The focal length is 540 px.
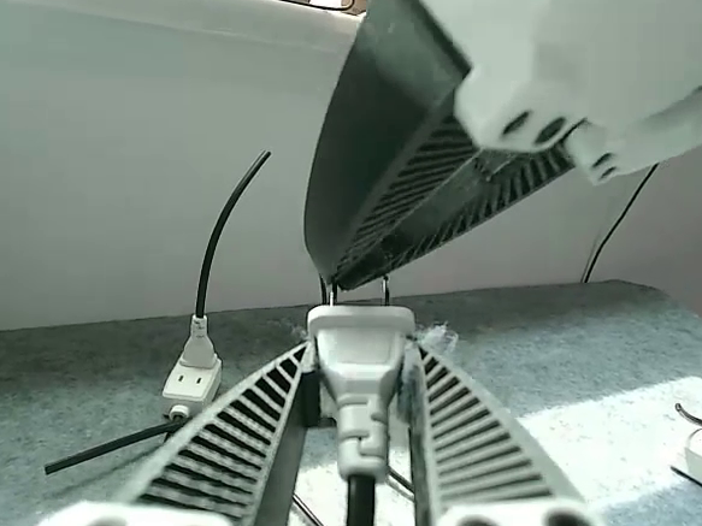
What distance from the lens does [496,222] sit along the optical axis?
24.25 inches

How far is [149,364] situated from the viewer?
40.3cm

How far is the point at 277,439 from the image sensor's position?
0.318 feet

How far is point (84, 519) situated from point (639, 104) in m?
0.104

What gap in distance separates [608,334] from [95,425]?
0.484 m

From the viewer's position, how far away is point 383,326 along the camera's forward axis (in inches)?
5.25

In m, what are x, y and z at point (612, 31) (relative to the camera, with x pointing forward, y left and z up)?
(0.076, -0.036, 0.032)

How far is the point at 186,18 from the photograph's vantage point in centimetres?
35.8

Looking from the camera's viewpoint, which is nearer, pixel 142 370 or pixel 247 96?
pixel 142 370

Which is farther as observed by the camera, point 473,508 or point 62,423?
point 62,423

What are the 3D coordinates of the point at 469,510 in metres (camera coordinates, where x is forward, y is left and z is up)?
(0.074, -0.016, -0.034)

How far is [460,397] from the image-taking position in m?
0.103

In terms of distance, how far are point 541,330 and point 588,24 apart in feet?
1.684

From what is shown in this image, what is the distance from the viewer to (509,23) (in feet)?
0.251

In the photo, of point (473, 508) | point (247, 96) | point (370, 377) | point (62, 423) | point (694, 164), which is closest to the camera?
point (473, 508)

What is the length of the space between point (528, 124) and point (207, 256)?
0.306 metres

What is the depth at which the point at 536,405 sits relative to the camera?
16.44 inches

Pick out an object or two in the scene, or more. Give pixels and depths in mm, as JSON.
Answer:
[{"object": "plug", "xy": [359, 394], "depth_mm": 120}]
